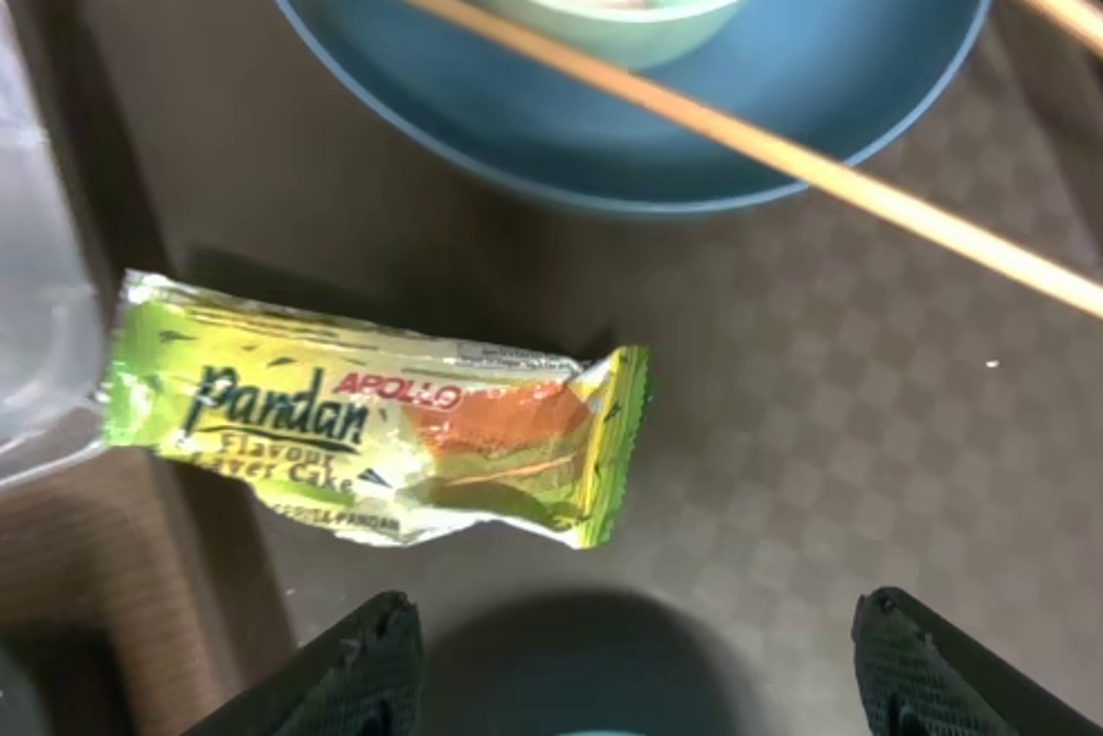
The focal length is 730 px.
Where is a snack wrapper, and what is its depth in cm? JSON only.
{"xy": [399, 435], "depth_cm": 19.8}
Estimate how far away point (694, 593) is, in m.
0.208
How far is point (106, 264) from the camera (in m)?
0.187
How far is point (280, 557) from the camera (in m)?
0.193
